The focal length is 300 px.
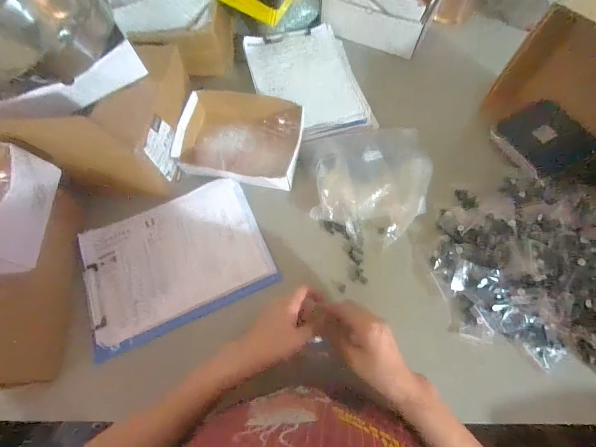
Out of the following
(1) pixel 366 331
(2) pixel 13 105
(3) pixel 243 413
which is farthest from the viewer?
(2) pixel 13 105

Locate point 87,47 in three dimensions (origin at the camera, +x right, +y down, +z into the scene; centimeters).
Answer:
(-31.7, -26.6, 45.0)

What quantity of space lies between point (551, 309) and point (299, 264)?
0.39 meters

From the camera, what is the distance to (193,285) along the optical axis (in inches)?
20.07

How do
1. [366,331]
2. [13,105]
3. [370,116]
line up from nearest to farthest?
1. [366,331]
2. [13,105]
3. [370,116]

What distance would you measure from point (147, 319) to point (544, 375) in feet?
2.02

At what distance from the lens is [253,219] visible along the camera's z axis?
1.823 feet

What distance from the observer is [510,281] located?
1.504 feet

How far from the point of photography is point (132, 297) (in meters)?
0.49

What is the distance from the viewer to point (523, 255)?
450 millimetres

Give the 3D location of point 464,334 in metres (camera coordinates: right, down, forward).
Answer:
(0.260, 0.173, 0.463)

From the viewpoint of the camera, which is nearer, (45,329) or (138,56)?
(45,329)

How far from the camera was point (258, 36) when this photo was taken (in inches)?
28.34

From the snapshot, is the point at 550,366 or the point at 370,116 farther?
the point at 370,116

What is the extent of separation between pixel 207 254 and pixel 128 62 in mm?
348

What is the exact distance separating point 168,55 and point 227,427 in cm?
58.7

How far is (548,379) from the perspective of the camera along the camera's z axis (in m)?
0.44

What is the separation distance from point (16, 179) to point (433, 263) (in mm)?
608

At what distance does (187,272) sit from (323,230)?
0.826 ft

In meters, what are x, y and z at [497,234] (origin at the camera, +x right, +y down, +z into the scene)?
(0.325, 0.019, 0.483)

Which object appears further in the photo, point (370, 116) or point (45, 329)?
point (370, 116)

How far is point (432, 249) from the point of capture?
0.52 m

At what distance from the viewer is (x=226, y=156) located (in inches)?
23.70
